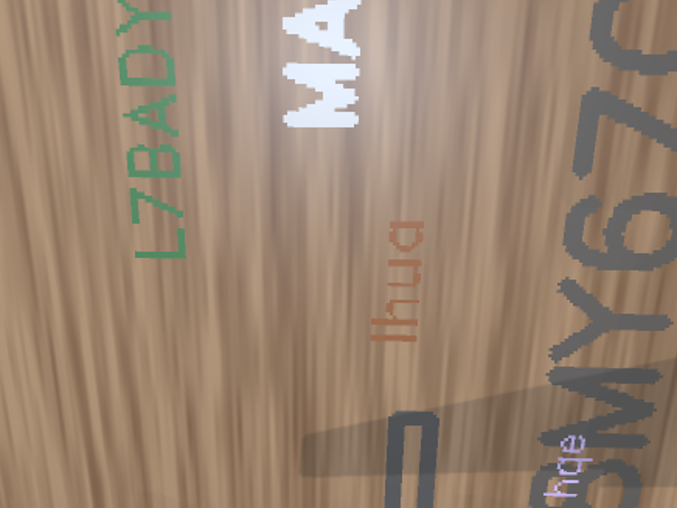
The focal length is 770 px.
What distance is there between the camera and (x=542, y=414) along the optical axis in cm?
15.6

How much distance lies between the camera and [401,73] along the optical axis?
0.428 ft

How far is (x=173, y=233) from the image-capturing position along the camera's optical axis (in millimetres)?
142

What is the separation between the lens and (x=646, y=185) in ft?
0.452

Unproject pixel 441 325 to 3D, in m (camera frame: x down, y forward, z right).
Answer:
(0.014, 0.149, 0.020)

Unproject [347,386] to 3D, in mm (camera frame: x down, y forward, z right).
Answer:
(26, 154, 2)

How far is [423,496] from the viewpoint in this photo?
6.47 inches

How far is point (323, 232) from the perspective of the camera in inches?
5.57

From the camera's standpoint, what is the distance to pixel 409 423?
6.20 inches

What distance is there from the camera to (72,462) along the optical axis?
0.162 metres

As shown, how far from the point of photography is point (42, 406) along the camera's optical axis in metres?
0.157
